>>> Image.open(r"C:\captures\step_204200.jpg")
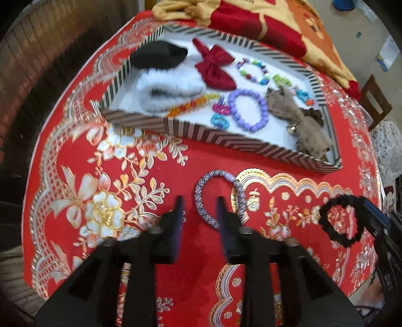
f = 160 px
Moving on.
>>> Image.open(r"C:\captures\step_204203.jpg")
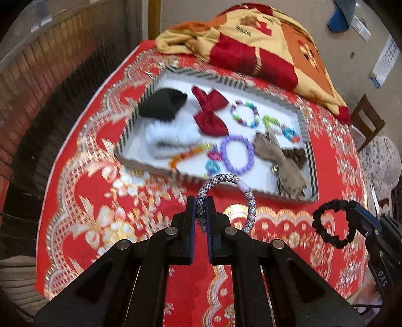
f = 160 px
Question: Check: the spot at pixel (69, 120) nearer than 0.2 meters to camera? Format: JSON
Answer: {"answer": false}

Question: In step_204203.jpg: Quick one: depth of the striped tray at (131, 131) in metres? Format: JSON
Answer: {"answer_m": 0.216}

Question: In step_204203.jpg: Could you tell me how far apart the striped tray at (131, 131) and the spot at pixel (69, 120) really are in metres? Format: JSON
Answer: {"answer_m": 0.280}

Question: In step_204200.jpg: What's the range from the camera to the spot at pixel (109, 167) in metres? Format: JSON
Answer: {"answer_m": 0.153}

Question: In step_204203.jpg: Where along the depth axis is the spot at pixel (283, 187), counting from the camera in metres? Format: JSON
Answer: {"answer_m": 0.222}

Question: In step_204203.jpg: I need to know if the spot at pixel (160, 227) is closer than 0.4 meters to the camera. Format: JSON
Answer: {"answer": true}

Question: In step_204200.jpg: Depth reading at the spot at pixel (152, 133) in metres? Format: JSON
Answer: {"answer_m": 0.172}

